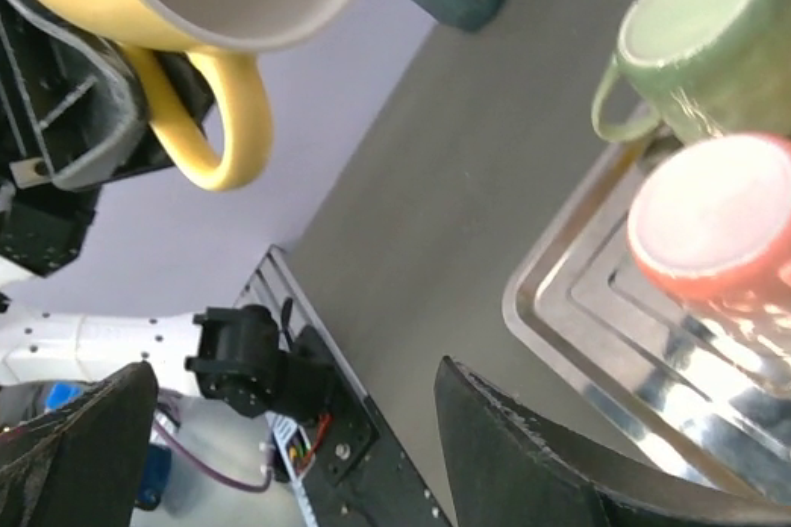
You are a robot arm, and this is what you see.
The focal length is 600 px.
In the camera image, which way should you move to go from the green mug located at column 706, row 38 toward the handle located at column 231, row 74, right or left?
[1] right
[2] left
[2] left
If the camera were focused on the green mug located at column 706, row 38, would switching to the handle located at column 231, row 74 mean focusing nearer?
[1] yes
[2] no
[1] yes
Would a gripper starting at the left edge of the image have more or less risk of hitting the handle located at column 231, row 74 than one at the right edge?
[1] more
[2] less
[1] more
